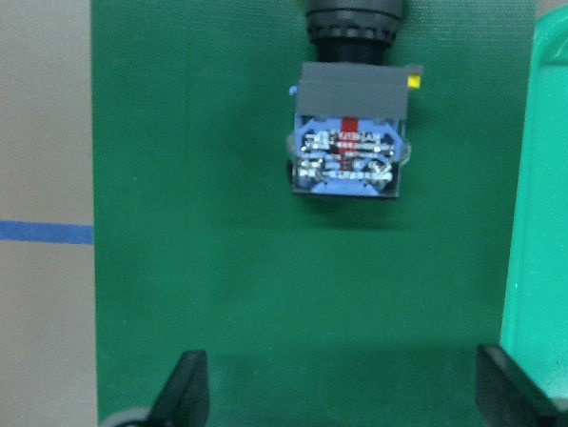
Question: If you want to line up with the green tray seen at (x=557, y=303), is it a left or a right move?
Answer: Right, no doubt.

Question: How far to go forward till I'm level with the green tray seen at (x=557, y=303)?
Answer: 3.1 inches ahead.

